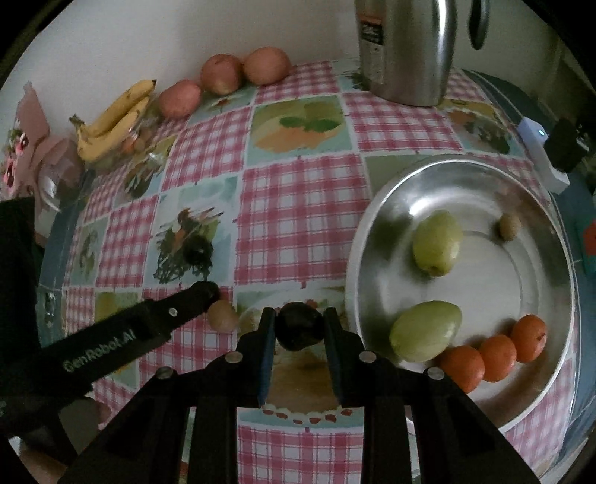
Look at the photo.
[request] Checking: how far is the dark plum at (298, 330) from my camera right now? Use m.
[reply] 0.112 meters.
[request] What's the depth to the steel plate at (376, 238)? Use m.
[reply] 0.155 meters.
[request] What's the straight distance from the spot at (173, 167) over to the steel plate at (376, 238)? Use m.
[reply] 0.271 meters.
[request] The spot at (414, 184) — depth? Use m.
[reply] 0.159 meters.
[request] How much farther away does the spot at (133, 226) sit than the spot at (226, 439)? Use m.
[reply] 0.206 meters.
[request] Using depth, how far is the dark plum at (298, 330) from the spot at (148, 285)? Use m.
[reply] 0.193 meters.
[request] Say the depth of the spot at (320, 106). Use m.
[reply] 0.239 meters.
